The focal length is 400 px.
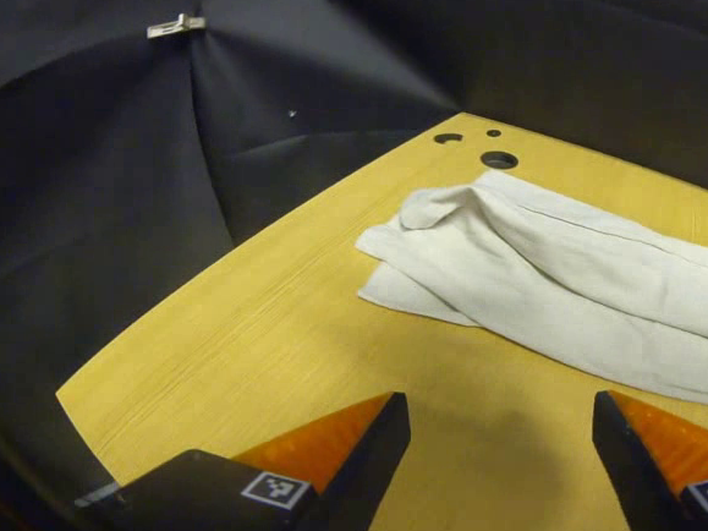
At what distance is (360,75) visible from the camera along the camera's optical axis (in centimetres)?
61.3

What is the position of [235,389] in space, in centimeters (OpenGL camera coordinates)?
(-10.9, -11.7, -31.1)

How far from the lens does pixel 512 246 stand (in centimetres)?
35.4

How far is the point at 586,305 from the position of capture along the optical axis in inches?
12.10

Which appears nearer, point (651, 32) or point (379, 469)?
point (379, 469)

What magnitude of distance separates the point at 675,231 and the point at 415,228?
12.42 inches

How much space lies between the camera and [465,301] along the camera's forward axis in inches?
13.41

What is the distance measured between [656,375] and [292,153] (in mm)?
691

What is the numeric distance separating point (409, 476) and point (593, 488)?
131mm

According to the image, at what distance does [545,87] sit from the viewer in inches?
17.68

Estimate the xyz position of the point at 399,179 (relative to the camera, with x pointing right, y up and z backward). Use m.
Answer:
(0.056, 0.127, -0.499)

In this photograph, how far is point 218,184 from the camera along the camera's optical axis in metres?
0.723

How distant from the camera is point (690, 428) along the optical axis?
0.081 meters

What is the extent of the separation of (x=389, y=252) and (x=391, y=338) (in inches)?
4.36

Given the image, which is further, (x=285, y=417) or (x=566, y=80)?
(x=566, y=80)

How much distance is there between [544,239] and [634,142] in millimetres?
280

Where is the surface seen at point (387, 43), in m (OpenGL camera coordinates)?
(0.024, 0.416, -0.563)

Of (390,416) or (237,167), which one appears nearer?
(390,416)

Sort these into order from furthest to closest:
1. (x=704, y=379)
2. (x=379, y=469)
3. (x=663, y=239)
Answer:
(x=663, y=239)
(x=704, y=379)
(x=379, y=469)

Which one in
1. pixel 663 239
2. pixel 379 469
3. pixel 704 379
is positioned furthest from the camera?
pixel 663 239

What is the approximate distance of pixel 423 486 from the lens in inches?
9.18

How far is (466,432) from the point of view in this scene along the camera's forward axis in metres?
0.258

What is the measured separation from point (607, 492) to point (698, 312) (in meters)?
0.216
